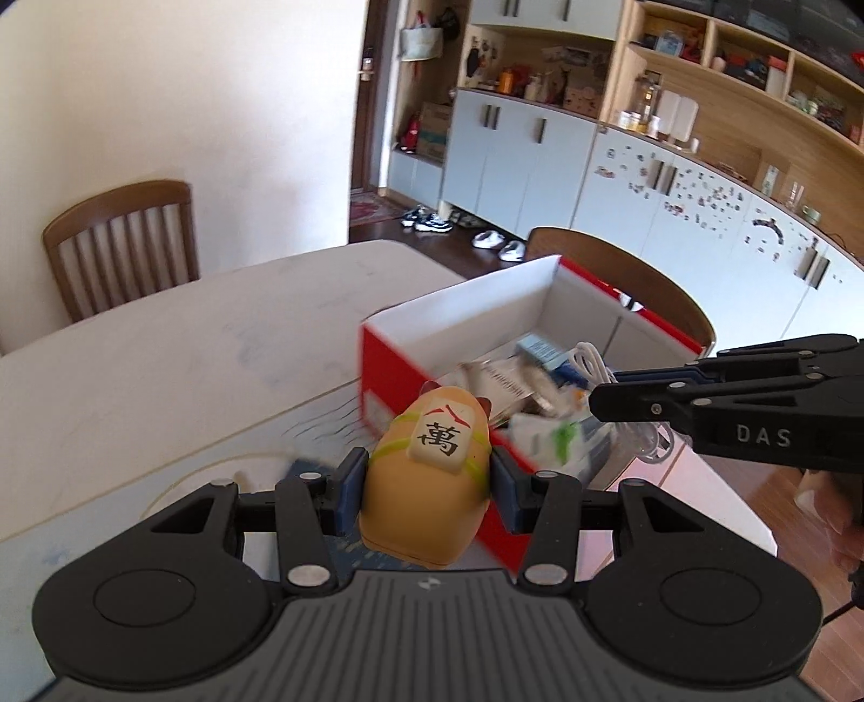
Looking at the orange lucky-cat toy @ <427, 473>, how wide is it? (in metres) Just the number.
0.041
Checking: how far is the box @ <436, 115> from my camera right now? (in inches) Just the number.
93.9
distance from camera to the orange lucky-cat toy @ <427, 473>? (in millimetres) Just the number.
124
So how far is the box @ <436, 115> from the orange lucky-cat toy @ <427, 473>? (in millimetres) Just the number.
2831
